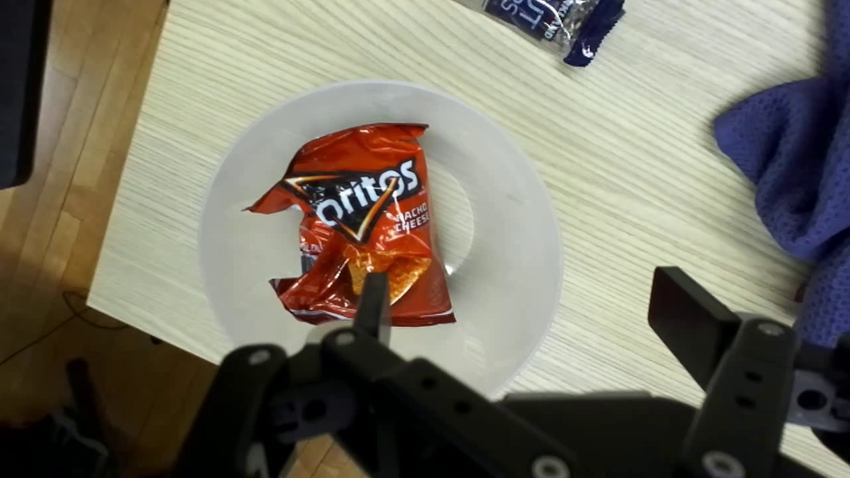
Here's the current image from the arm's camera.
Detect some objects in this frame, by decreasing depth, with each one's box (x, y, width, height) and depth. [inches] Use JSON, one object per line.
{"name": "white plastic bowl", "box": [199, 81, 363, 314], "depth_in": 12.9}
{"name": "blue cloth towel", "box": [715, 0, 135, 347], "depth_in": 11.0}
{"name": "red Doritos chip bag", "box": [248, 123, 207, 203], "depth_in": 10.8}

